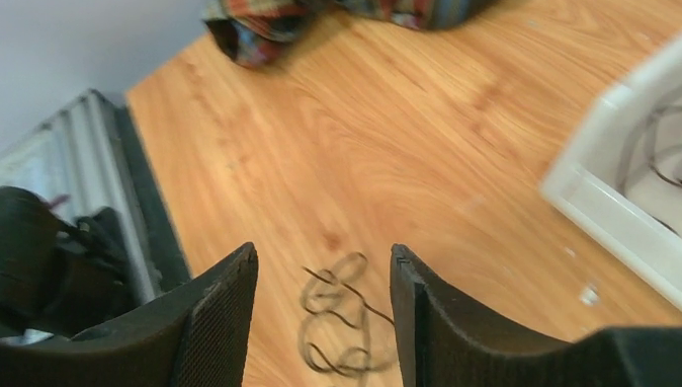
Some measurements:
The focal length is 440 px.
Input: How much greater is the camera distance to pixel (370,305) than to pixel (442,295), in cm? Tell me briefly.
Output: 20.1 cm.
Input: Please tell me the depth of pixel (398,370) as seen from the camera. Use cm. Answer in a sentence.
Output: Pixel (398,370) sits about 27.3 cm away.
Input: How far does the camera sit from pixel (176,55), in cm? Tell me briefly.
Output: Roughly 53.1 cm from the viewpoint.
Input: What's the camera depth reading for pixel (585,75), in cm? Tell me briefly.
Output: Estimated at 32.7 cm.
